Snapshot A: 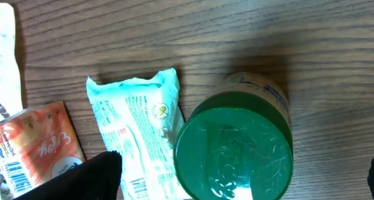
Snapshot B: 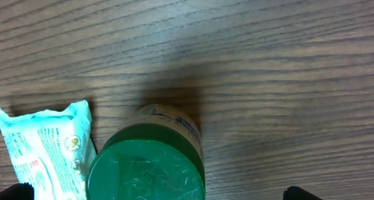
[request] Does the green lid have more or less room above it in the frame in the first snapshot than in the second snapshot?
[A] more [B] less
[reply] B
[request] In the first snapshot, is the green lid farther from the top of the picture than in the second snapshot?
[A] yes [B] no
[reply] B
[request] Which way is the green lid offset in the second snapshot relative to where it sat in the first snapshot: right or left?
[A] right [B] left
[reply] B
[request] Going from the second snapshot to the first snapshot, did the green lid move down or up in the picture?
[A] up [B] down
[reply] A
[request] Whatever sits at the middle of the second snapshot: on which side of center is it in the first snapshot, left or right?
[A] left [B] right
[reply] B
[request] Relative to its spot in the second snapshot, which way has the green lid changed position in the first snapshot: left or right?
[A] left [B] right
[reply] B
